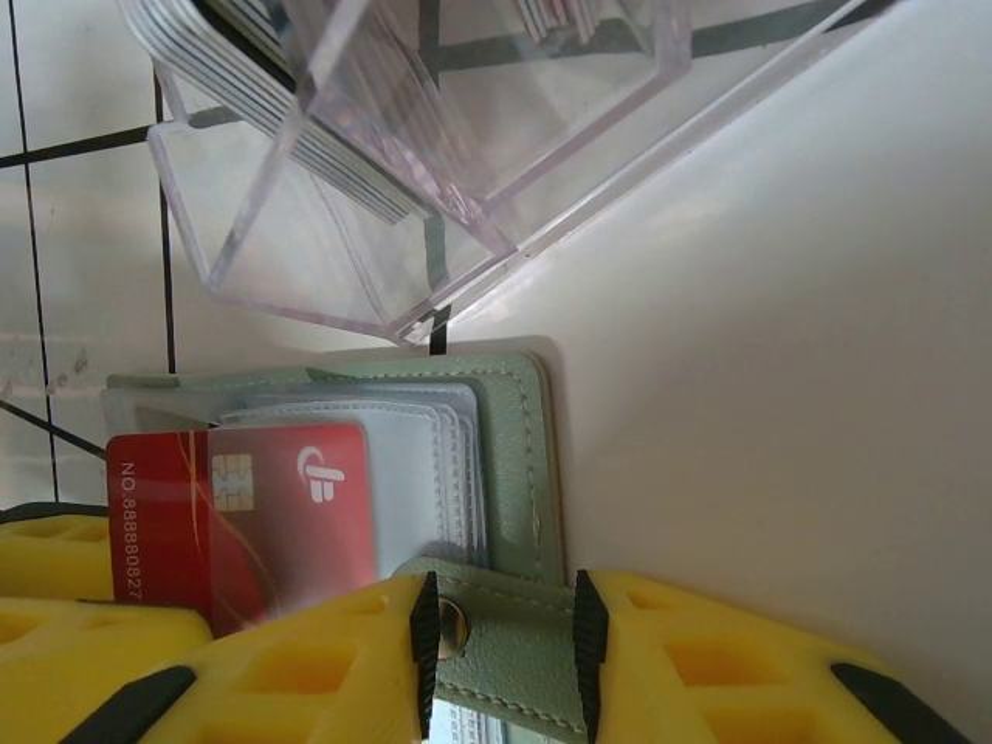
If the half-seated red card located at (264, 513) is tapped gently on its left side as the camera sees it, so it shifts a bit, are the wallet located at (513, 419) and the half-seated red card located at (264, 513) closer together or further apart afterwards?
=> Closer together.
If the half-seated red card located at (264, 513) and the wallet located at (513, 419) were accidentally swapped, on which side of the half-seated red card located at (264, 513) would the wallet located at (513, 419) then be, left or right?
=> Left.
